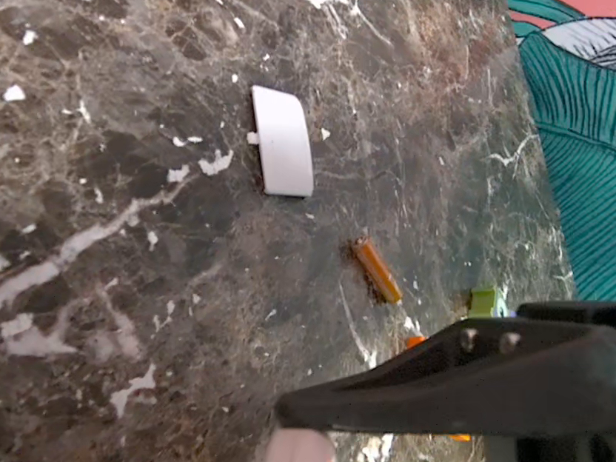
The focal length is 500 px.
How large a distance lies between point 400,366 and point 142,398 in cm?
8.7

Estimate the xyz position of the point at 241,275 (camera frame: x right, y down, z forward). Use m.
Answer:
(-0.029, 0.018, 0.211)

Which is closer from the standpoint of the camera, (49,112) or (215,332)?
(49,112)

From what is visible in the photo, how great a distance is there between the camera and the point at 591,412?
10.7 cm

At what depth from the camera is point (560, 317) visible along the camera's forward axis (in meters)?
0.148

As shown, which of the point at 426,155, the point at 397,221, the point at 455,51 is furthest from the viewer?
the point at 455,51

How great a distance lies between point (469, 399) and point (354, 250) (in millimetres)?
170

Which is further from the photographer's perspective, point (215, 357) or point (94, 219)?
point (215, 357)

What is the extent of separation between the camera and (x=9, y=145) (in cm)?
15.1

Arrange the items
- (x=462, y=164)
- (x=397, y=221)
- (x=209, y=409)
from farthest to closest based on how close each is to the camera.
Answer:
1. (x=462, y=164)
2. (x=397, y=221)
3. (x=209, y=409)

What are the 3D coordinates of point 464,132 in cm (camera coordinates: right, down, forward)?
(13.6, -7.9, 44.8)

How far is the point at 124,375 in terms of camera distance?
16.1 cm

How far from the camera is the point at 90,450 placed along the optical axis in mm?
147

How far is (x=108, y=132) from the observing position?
0.177 metres

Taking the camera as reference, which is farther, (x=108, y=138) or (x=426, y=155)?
(x=426, y=155)

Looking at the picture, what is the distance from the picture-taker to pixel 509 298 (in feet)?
1.491

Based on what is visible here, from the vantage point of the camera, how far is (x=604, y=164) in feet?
2.184

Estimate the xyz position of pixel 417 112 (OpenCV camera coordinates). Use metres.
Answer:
(0.081, -0.081, 0.382)

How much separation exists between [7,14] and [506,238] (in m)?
0.434

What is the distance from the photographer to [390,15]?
1.239 feet

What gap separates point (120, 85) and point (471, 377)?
152 mm

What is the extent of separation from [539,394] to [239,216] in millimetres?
142

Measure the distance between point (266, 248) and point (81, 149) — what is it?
0.286 feet
